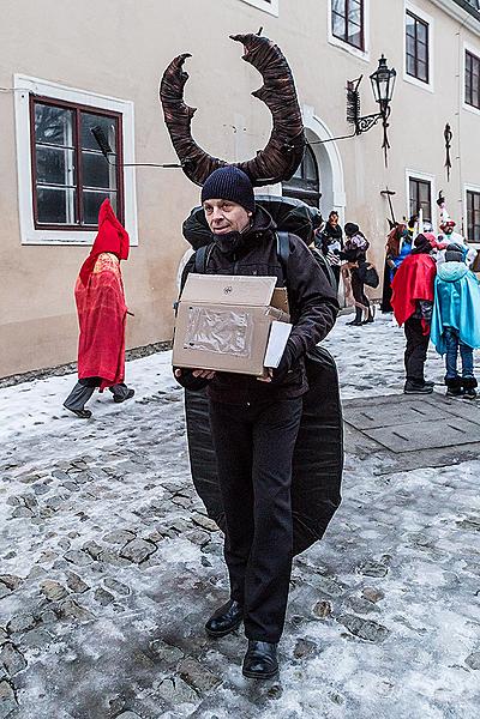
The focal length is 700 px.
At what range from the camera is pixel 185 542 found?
12.0 feet

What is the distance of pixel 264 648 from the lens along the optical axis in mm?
2523

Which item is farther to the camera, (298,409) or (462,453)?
(462,453)

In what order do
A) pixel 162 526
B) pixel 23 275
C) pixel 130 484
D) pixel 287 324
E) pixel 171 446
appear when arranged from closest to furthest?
pixel 287 324 < pixel 162 526 < pixel 130 484 < pixel 171 446 < pixel 23 275

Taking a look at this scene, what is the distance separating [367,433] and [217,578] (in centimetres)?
256

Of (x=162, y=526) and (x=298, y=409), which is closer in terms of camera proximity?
(x=298, y=409)

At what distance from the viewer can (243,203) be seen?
245 cm

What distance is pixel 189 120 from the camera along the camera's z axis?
3.01 meters

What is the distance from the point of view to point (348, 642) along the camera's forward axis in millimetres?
2713

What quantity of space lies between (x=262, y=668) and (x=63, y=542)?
62.6 inches

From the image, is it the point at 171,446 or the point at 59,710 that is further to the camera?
the point at 171,446

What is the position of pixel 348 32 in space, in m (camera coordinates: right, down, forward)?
(2.19, -6.58, 14.18)

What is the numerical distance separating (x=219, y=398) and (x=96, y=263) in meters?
4.07

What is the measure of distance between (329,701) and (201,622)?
2.36ft

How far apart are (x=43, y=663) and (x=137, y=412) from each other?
3831mm

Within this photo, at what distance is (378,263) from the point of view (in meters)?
15.4

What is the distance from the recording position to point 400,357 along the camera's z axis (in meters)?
8.94

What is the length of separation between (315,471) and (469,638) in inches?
33.8

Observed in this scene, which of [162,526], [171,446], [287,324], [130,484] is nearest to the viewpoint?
[287,324]

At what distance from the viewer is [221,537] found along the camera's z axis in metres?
3.71

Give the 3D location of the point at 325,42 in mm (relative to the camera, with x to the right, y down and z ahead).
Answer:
(1616, -5978, 13273)

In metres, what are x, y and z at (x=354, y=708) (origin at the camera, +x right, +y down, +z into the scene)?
(0.38, 1.16, 2.33)

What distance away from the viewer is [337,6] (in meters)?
13.8
